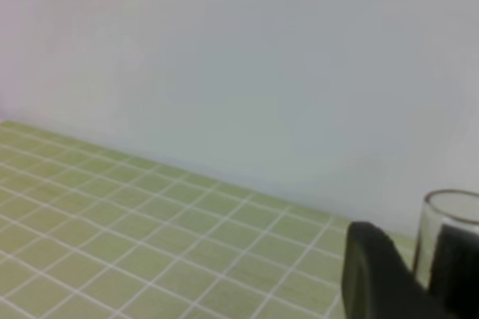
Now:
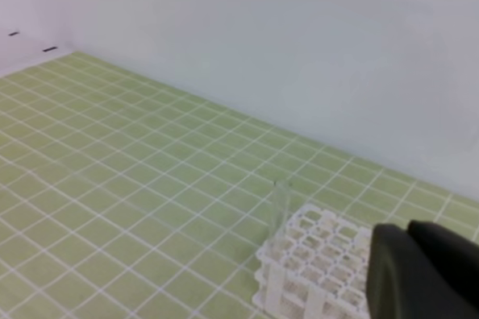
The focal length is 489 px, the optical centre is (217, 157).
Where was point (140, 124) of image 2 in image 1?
[82, 220]
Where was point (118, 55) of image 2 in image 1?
[59, 121]
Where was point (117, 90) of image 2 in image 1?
[53, 169]
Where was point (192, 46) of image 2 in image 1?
[156, 96]
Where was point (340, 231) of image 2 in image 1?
out of view
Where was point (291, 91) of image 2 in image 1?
[312, 149]
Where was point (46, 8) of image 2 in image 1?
out of view
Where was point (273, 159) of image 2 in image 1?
[300, 263]
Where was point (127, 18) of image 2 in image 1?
[65, 68]
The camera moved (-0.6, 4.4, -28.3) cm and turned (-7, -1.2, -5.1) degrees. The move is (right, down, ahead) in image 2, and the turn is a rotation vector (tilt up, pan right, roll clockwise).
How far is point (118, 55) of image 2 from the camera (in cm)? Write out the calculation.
In image 1: (59, 121)
Lens distortion: small
Without the rotation = (59, 121) rotated by (7, 1.2, 5.1) degrees = (74, 47)
Disparity in x = 74 - 118 = -44 px
Pixels from centre = 74 - 217 = -143 px
Depth = (focal length * move right - pixels from centre * move ahead) / disparity = (489 * (-0.6) - (-143) * (-28.3)) / (-44) = (-293.4 - 4046.9) / (-44) = -4340.3 / (-44) = 98.6 cm
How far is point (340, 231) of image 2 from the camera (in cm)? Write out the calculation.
In image 1: out of view, so can't triangulate
Estimated depth ≈ 49.8 cm
